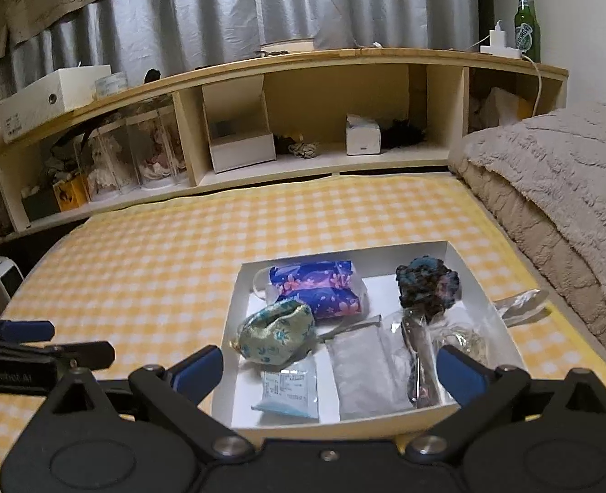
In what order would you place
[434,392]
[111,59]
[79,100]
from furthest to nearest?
[111,59], [79,100], [434,392]

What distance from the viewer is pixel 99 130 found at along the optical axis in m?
0.790

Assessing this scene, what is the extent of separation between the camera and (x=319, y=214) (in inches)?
26.81

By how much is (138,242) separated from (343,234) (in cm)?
43.8

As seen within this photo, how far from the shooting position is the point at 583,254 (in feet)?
1.215

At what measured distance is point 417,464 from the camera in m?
0.048

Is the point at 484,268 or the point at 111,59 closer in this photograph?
the point at 484,268

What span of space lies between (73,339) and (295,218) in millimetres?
483

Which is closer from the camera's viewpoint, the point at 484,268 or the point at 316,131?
the point at 484,268

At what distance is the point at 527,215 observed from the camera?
1.639ft

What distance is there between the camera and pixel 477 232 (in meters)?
0.575

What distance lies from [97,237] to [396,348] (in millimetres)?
719

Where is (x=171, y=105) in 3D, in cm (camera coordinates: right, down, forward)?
(-34.4, -36.2, 77.5)

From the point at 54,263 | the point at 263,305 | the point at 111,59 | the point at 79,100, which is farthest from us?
the point at 111,59

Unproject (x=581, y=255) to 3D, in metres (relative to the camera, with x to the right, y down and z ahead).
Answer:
(0.413, 0.008, 0.379)

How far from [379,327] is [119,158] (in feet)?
2.923

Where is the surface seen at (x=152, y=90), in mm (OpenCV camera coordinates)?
(-363, -370, 689)

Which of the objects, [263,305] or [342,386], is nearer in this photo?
[342,386]

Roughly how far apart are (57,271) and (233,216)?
43.1 centimetres

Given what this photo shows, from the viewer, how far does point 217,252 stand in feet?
2.024

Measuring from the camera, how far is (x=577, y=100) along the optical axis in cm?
65.1

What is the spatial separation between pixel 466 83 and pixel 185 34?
850 mm

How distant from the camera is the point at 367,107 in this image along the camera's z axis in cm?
97.6
